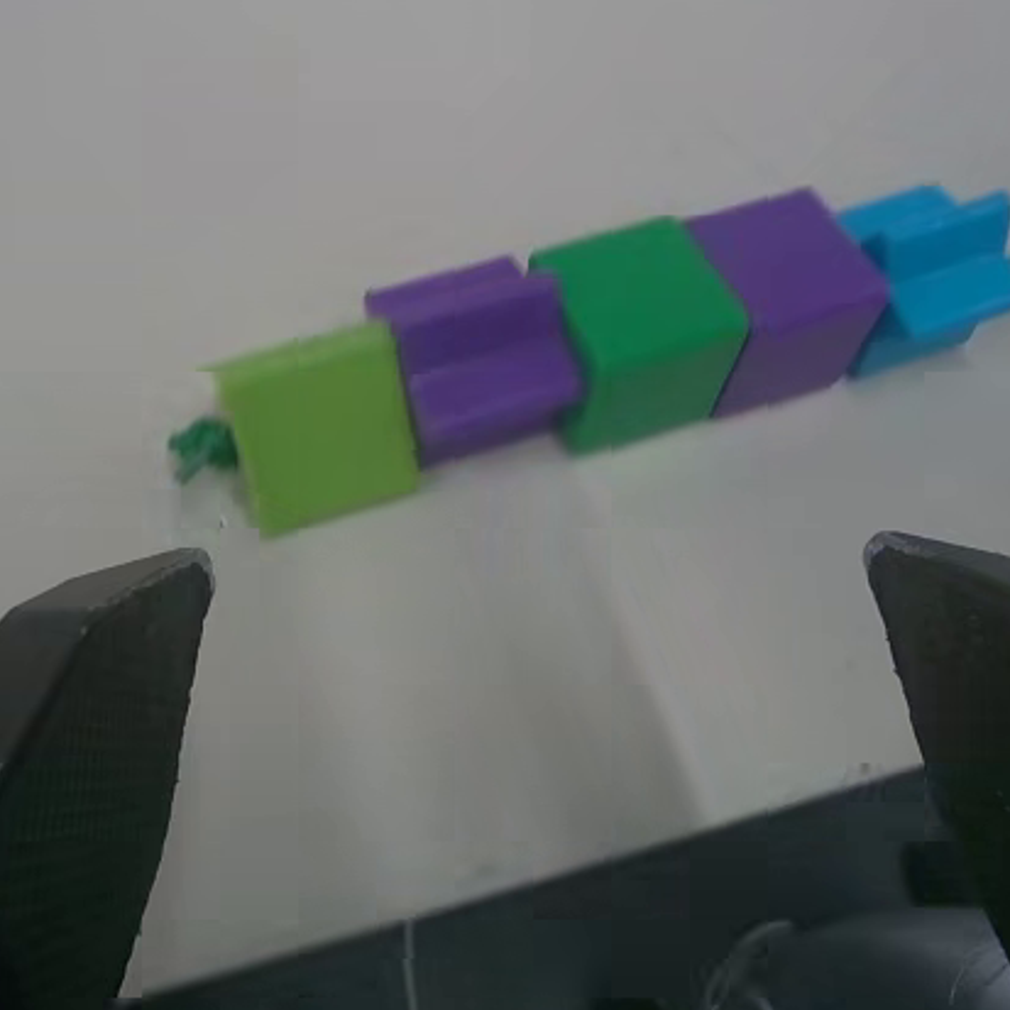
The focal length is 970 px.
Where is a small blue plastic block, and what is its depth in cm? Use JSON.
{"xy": [935, 245], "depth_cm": 20.0}
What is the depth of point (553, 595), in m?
0.19
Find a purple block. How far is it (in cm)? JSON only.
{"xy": [815, 294], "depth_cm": 19.3}
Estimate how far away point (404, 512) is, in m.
0.20
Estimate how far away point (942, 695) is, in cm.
8.8
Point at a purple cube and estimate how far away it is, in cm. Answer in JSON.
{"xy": [490, 368], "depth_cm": 19.4}
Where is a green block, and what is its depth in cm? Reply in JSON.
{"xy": [659, 328], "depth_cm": 19.0}
